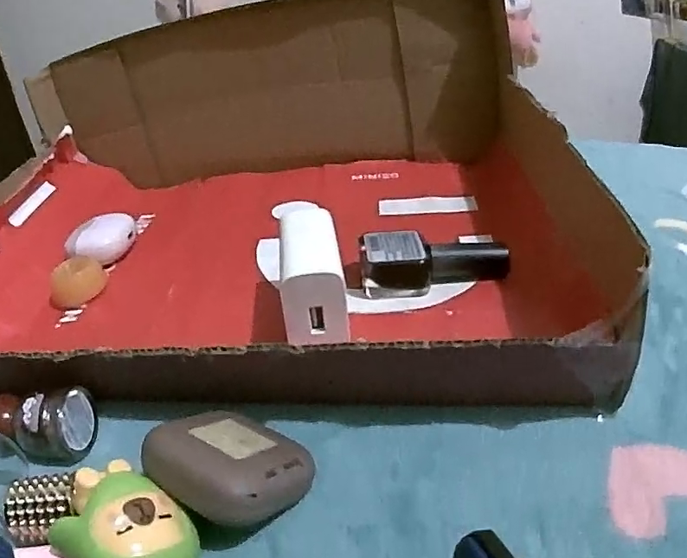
the spot at (631, 521) z-depth: 0.15 m
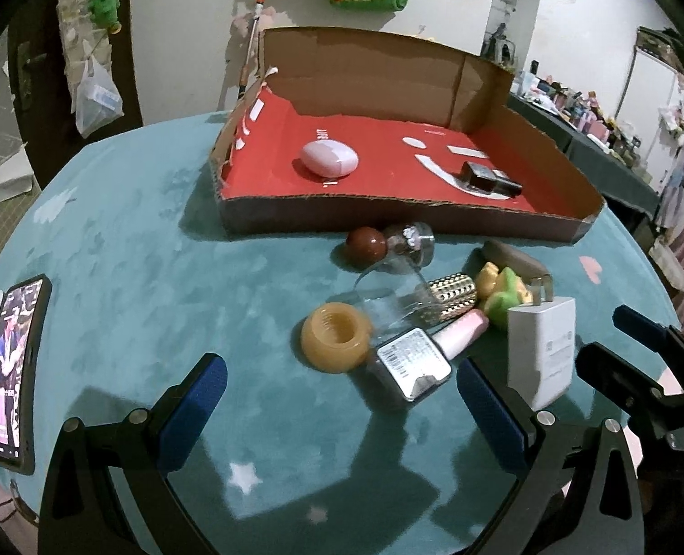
the spot at (547, 368) z-depth: 0.11 m
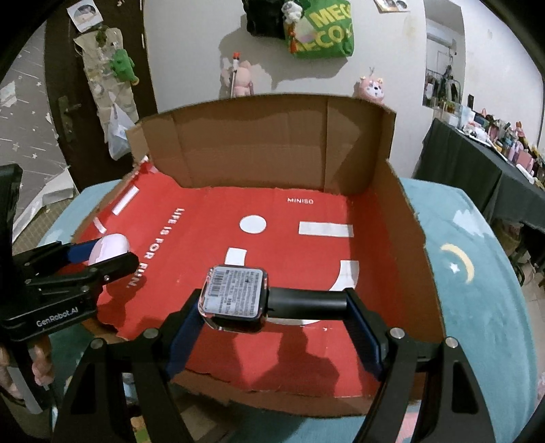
the spot at (189, 95) z-depth: 1.07 m
